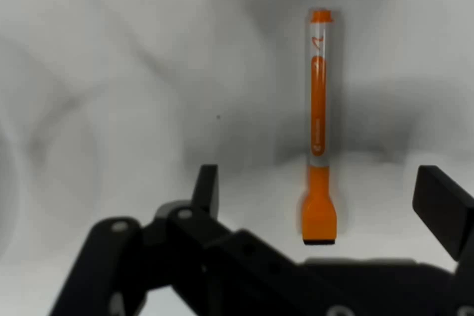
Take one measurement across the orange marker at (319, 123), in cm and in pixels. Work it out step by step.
Physical span: about 12.3 cm
Edges: (319, 9), (319, 244)
Span in pixels = 244 - 9 = 235 px
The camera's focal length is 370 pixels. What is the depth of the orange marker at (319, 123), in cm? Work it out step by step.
Depth = focal length * physical span / span in pixels = 370 * 12.3 / 235 = 19.4 cm
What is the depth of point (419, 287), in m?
0.09
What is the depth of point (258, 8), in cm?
17.3
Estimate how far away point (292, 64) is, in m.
0.18
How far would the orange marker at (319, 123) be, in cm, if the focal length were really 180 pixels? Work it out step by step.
Depth = focal length * physical span / span in pixels = 180 * 12.3 / 235 = 9.4 cm
